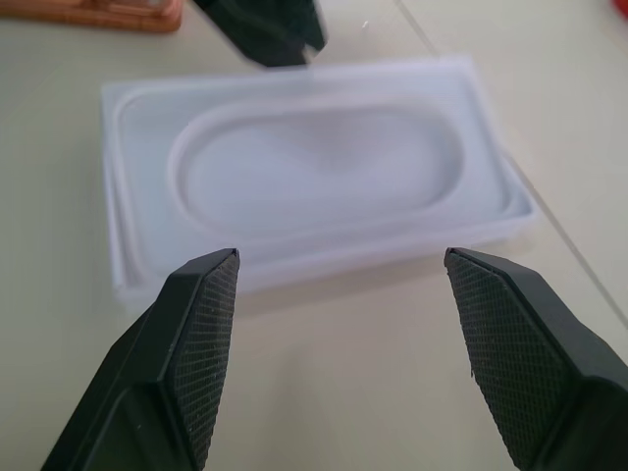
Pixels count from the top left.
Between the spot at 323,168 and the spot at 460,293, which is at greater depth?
Farther: the spot at 323,168
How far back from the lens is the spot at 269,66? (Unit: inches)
Depth: 6.3 inches.
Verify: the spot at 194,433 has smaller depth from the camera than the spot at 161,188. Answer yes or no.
Yes
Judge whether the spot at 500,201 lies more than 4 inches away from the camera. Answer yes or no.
Yes
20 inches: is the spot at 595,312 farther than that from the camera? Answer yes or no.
No
